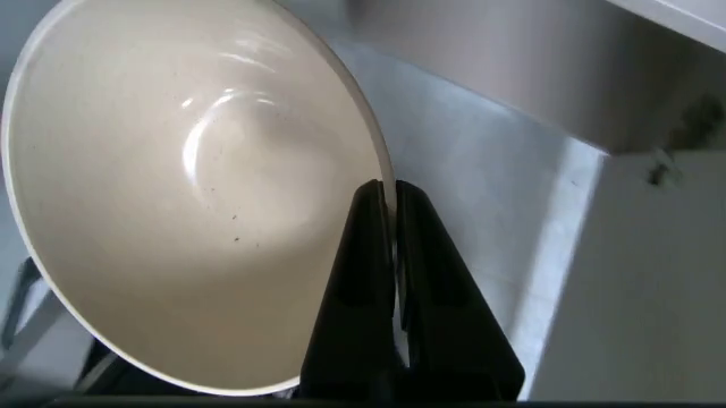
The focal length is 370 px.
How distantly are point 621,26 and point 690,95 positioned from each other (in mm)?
123

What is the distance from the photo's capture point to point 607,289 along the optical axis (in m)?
0.451

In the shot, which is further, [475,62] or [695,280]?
[475,62]

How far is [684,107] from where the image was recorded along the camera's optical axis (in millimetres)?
409

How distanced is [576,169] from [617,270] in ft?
0.777

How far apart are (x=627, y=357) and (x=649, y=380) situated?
34 mm

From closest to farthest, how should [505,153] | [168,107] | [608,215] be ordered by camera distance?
[168,107] < [608,215] < [505,153]

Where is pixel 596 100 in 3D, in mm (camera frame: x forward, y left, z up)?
(479, -304, 134)

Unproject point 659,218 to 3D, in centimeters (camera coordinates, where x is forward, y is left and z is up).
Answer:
(39.4, -31.9, -1.6)

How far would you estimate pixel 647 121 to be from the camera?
0.460 m

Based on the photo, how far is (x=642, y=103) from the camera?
475 millimetres

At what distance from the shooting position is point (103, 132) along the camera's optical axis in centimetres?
15.3

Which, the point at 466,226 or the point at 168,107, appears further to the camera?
the point at 466,226

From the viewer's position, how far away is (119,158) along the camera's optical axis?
6.29 inches

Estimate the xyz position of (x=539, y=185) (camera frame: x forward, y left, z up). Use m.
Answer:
(0.632, -0.303, 0.031)

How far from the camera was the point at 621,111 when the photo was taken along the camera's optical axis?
479 millimetres

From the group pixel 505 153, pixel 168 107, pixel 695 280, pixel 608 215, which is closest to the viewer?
pixel 168 107

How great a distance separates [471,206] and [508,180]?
3.02 inches

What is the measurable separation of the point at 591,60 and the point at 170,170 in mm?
515

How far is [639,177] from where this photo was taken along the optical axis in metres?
0.438

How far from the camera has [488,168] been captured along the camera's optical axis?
635 millimetres

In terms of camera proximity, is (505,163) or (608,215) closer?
(608,215)

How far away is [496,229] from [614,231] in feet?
0.658
